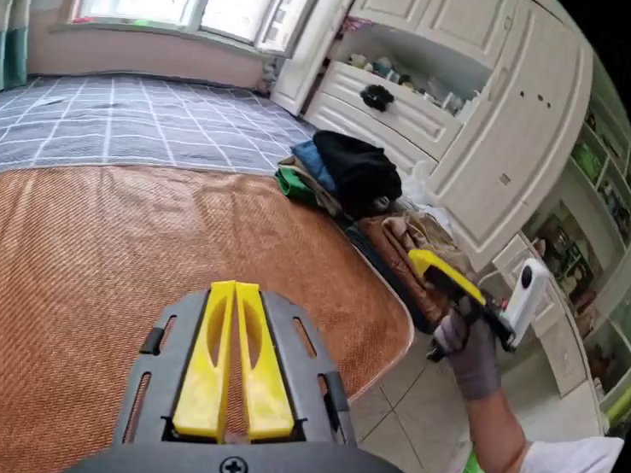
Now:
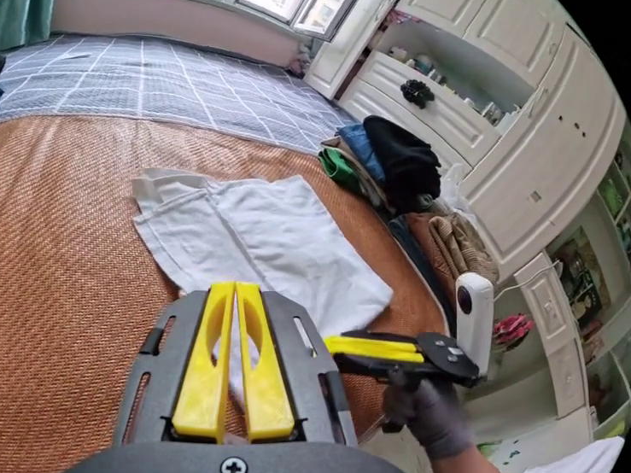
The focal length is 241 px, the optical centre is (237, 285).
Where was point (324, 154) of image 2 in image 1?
[279, 173]
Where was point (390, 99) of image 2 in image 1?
[352, 107]
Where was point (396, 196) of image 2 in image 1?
[351, 204]
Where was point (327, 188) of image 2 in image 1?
[280, 206]
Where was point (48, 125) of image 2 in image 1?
[26, 178]
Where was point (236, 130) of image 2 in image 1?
[194, 163]
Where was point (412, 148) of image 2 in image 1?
[362, 154]
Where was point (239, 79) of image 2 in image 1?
[204, 108]
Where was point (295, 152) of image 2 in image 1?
[251, 176]
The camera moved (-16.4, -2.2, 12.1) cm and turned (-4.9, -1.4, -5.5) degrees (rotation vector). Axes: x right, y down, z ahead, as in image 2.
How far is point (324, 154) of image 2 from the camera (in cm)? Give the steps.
Same point in image 1: (279, 173)
Lens distortion: too large to triangulate
Depth ≈ 146.3 cm
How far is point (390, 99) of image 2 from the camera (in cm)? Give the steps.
Same point in image 1: (352, 107)
Lens distortion: too large to triangulate
Depth ≈ 227.7 cm
